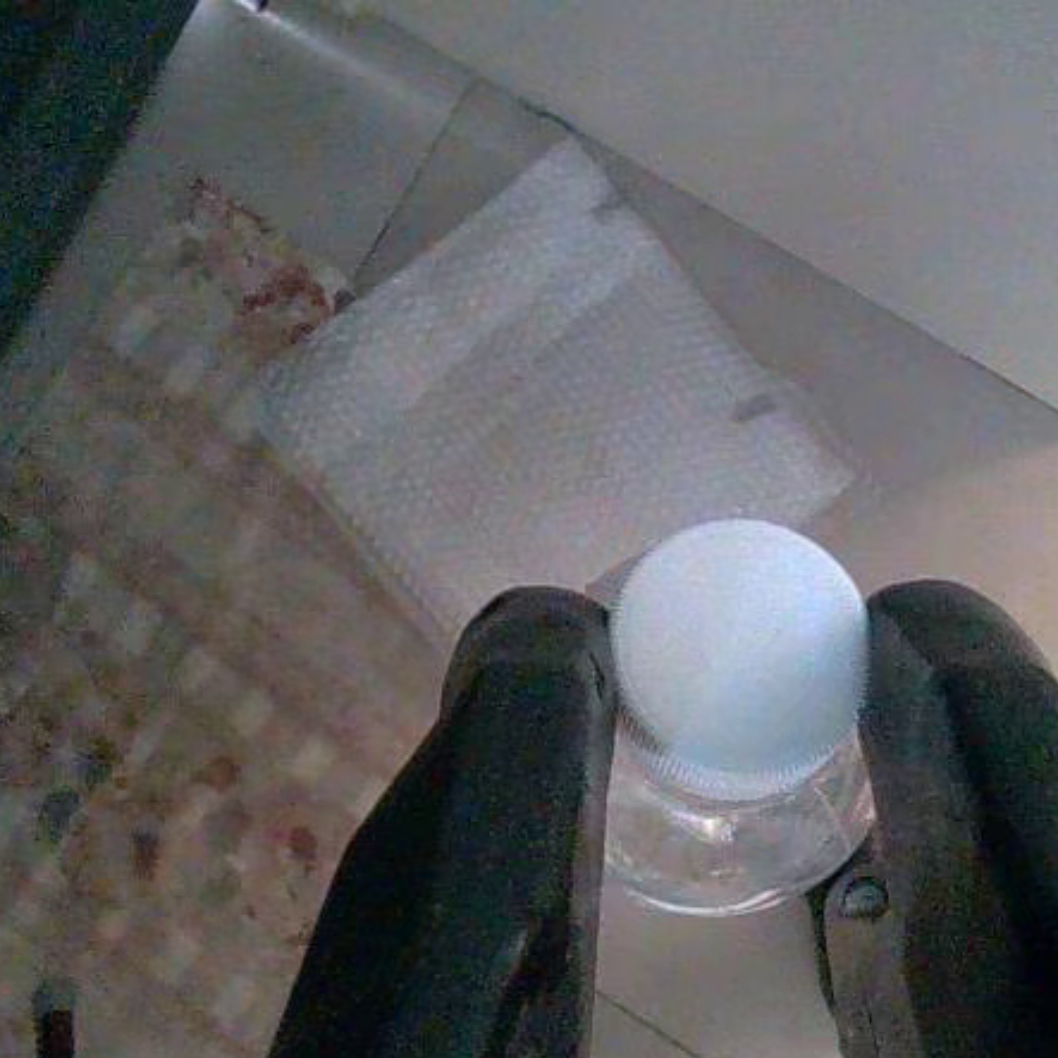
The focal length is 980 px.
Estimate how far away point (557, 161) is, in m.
0.647
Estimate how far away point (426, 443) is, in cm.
65.6
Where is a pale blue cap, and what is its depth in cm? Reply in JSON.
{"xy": [741, 648], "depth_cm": 9.6}
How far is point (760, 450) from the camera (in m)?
0.636
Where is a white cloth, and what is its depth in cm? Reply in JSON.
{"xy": [540, 404], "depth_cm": 64.8}
